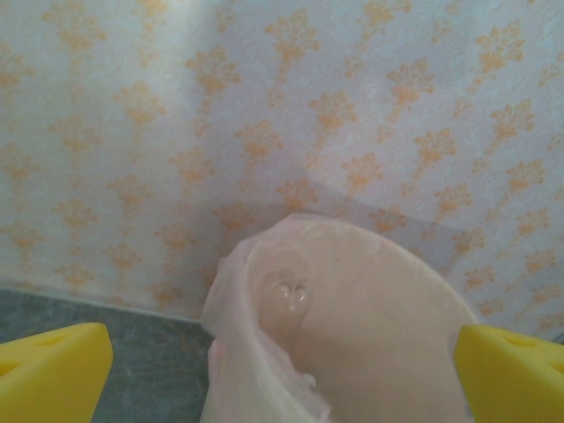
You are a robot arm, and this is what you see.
camera-to-thin pink liner at x=231, y=353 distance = 28.1 cm.
pixel x=560, y=299 observed depth = 62.5 cm.
lens-to-pixel x=550, y=357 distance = 7.1 cm.
pixel x=145, y=49 distance from lens = 36.1 cm.
pixel x=249, y=383 camera range = 25.4 cm.
pixel x=17, y=332 depth (from camera) = 48.8 cm.
